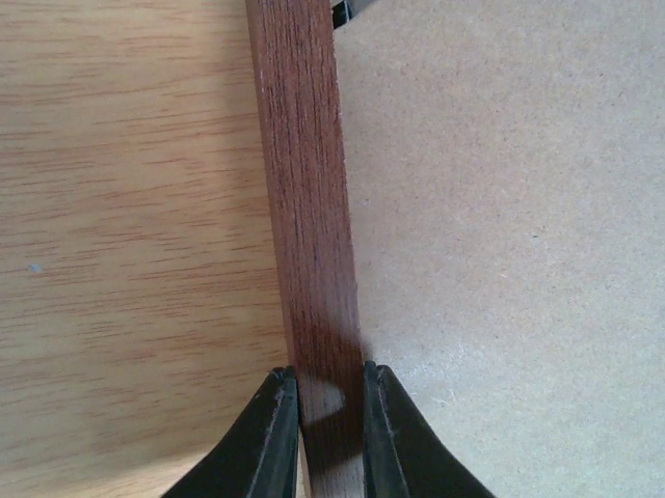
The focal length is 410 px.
How far away from the viewer does point (83, 414) sit (cm)?
~9.1cm
Let me know whether point (259, 353) is farther from the camera than 4cm. (Y/N)
Y
Answer this for the image: point (128, 472) closer to the camera than point (584, 329)? (Y/N)
Y
How far from the camera would you say point (179, 54) is (cm)?
~8.5cm
So how far away from us is point (549, 121) in this picture (cm)?
~10.6cm
distance from camera to point (177, 324) (cm)?
~9.3cm
